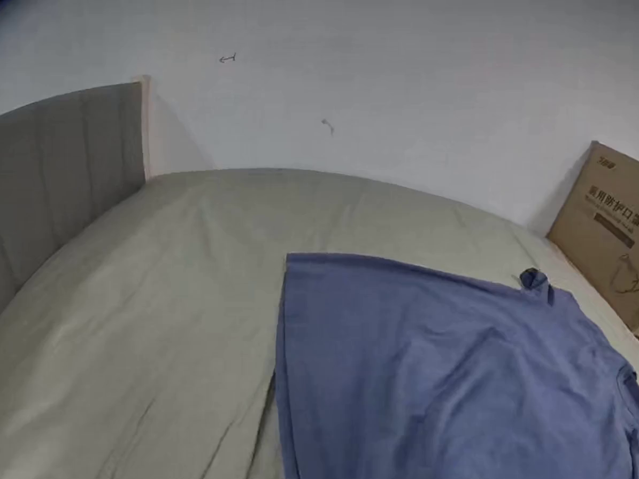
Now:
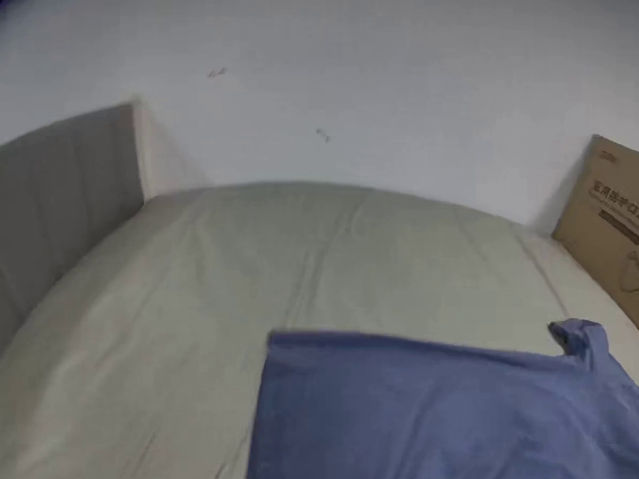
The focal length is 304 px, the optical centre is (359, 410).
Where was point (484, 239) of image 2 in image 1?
[482, 234]
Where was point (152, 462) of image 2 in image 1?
[153, 422]
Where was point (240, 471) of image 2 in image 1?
[247, 432]
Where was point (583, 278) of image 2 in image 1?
[576, 277]
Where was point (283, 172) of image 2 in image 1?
[287, 158]
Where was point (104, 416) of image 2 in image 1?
[102, 377]
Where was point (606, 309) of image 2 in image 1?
[598, 307]
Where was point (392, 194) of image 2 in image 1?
[394, 187]
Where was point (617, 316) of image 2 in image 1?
[609, 315]
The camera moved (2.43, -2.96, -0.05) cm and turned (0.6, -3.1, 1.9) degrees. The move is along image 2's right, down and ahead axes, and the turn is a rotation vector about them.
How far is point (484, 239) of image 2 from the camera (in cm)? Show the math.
Same point in image 1: (482, 234)
Lens distortion: too large to triangulate
Depth by eye: about 67.1 cm
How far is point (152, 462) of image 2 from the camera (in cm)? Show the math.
Same point in image 1: (153, 422)
Lens distortion: too large to triangulate
Depth by eye: about 23.9 cm
